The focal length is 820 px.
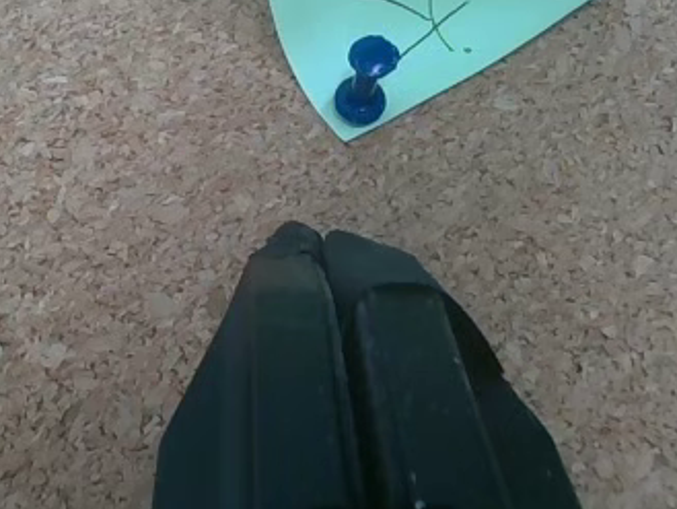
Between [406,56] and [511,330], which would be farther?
[406,56]

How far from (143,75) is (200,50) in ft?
0.03

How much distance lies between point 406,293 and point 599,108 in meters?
0.06

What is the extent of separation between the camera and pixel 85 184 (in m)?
0.11

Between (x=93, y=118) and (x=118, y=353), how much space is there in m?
0.04

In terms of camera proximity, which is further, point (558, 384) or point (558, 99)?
point (558, 99)

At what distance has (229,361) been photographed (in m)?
0.07

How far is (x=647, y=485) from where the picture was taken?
9.8 cm

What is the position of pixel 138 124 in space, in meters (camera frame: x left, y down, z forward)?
(0.030, -0.019, 0.117)

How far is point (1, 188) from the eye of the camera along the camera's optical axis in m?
0.11

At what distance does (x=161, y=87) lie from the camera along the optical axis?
0.395ft

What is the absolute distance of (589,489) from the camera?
0.317ft

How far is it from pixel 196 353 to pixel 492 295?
3.9 cm

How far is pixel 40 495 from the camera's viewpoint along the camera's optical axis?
92 millimetres

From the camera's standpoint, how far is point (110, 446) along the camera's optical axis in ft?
0.31

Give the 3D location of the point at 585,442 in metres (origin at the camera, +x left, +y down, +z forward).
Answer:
(-0.028, 0.022, 0.099)

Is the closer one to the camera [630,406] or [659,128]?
[630,406]

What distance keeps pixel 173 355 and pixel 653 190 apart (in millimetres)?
70

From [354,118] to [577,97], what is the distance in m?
0.03

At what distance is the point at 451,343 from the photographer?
77 mm

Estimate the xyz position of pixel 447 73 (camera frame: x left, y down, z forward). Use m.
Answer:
(-0.016, -0.028, 0.125)
